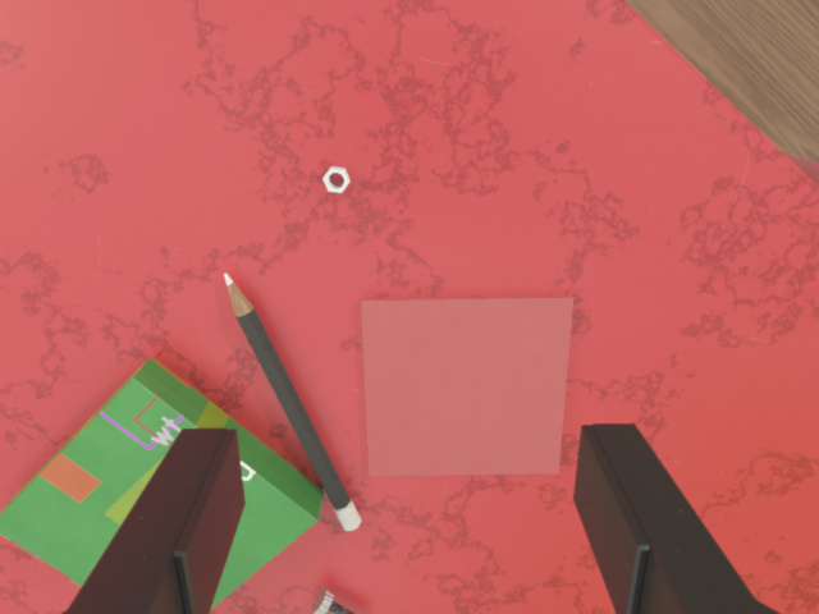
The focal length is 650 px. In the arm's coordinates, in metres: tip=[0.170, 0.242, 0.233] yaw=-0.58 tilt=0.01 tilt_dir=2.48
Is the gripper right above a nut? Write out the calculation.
Nut: pixel (334, 187)
Where the gripper would land: (408, 233)
Error right in the picture ≈ -0.032 m
Error up in the picture ≈ 0.021 m
Picture right, in the arm's axes = (cos(yaw), sin(yaw)) = (cos(-0.58), sin(-0.58)) = (0.836, -0.548)
Picture up, in the arm's axes = (-sin(yaw), cos(yaw)) = (0.548, 0.836)
Move = error right × picture right + error up × picture up = -0.032 × (0.836, -0.548) + 0.021 × (0.548, 0.836) = (-0.015, 0.035) m
New position = tip + move = (0.170, 0.242) + (-0.015, 0.035) = (0.155, 0.277) m
Length of the move = √((-0.015)² + 0.035²) = 0.038 m
Lined up (within 0.02 m)? 0.038 ≥ 0.02, so no
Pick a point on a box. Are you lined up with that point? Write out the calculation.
Box: pixel (124, 462)
Where the gripper would land: (408, 233)
Error right in the picture ≈ -0.133 m
Error up in the picture ≈ -0.103 m
Picture right, in the arm's axes = (cos(yaw), sin(yaw)) = (cos(-0.58), sin(-0.58)) = (0.836, -0.548)
Picture up, in the arm's axes = (-sin(yaw), cos(yaw)) = (0.548, 0.836)
Move = error right × picture right + error up × picture up = -0.133 × (0.836, -0.548) + (-0.103) × (0.548, 0.836) = (-0.168, -0.013) m
New position = tip + move = (0.170, 0.242) + (-0.168, -0.013) = (0.002, 0.229) m
Length of the move = √((-0.168)² + (-0.013)²) = 0.169 m
Lined up (within 0.02 m)? 0.169 ≥ 0.02, so no
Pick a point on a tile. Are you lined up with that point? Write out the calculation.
Tile: pixel (465, 384)
Where the gripper would land: (408, 233)
Error right in the picture ≈ 0.027 m
Error up in the picture ≈ -0.073 m
Picture right, in the arm's axes = (cos(yaw), sin(yaw)) = (cos(-0.58), sin(-0.58)) = (0.836, -0.548)
Picture up, in the arm's axes = (-sin(yaw), cos(yaw)) = (0.548, 0.836)
Move = error right × picture right + error up × picture up = 0.027 × (0.836, -0.548) + (-0.073) × (0.548, 0.836) = (-0.017, -0.076) m
New position = tip + move = (0.170, 0.242) + (-0.017, -0.076) = (0.153, 0.166) m
Length of the move = √((-0.017)² + (-0.076)²) = 0.078 m
Lined up (within 0.02 m)? 0.078 ≥ 0.02, so no
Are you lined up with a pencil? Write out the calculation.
Pencil: pixel (292, 407)
Where the gripper would land: (408, 233)
Error right in the picture ≈ -0.056 m
Error up in the picture ≈ -0.082 m
Picture right, in the arm's axes = (cos(yaw), sin(yaw)) = (cos(-0.58), sin(-0.58)) = (0.836, -0.548)
Picture up, in the arm's axes = (-sin(yaw), cos(yaw)) = (0.548, 0.836)
Move = error right × picture right + error up × picture up = -0.056 × (0.836, -0.548) + (-0.082) × (0.548, 0.836) = (-0.092, -0.038) m
New position = tip + move = (0.170, 0.242) + (-0.092, -0.038) = (0.078, 0.204) m
Length of the move = √((-0.092)² + (-0.038)²) = 0.100 m
Lined up (within 0.02 m)? 0.100 ≥ 0.02, so no
